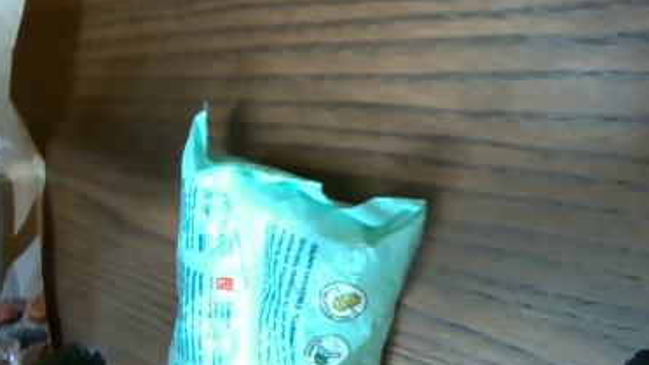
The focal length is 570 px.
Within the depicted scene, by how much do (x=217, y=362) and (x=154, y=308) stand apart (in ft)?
0.182

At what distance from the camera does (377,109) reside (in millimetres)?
162

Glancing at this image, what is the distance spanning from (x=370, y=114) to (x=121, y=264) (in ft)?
0.441

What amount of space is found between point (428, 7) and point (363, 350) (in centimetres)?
9.6

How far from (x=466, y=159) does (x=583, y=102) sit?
3.4cm

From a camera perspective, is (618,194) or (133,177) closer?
(618,194)

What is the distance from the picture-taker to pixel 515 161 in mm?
144

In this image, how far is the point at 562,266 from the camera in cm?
14.4

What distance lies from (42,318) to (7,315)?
0.049 feet

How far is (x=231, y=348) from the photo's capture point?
18.8 centimetres

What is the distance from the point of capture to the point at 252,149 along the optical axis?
0.190 meters

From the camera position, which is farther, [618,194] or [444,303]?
[444,303]

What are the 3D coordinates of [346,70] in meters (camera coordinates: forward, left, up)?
(0.165, -0.007, 0.033)

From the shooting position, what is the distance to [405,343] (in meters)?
0.176

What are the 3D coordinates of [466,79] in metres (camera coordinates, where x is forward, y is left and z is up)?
(0.147, -0.038, 0.027)

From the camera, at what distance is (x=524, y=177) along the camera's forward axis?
5.68 inches

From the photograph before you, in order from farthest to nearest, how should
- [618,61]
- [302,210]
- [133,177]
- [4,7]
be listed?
[133,177] > [4,7] > [302,210] > [618,61]

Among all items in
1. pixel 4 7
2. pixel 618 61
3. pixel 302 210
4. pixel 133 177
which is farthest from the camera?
pixel 133 177

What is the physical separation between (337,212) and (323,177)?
0.104 feet

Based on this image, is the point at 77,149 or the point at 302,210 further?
the point at 77,149

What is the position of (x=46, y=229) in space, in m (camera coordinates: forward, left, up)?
(0.263, 0.123, -0.021)

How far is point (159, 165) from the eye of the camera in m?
0.215

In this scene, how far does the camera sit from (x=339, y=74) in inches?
6.56
